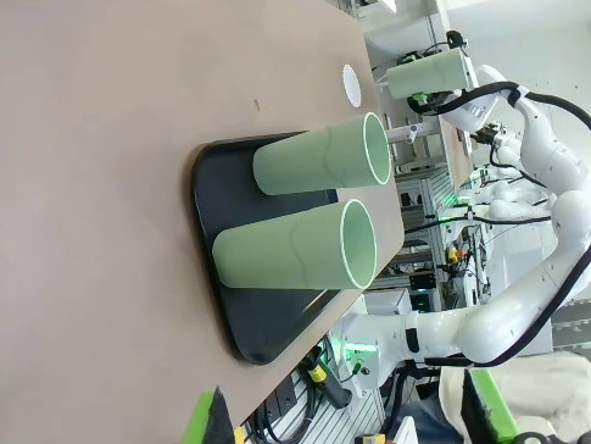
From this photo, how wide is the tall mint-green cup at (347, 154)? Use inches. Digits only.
3
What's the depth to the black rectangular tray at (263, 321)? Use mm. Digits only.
531
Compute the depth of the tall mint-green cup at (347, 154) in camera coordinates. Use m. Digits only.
0.49
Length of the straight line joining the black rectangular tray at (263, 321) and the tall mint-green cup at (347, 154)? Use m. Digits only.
0.23
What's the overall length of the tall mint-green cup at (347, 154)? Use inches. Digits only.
7
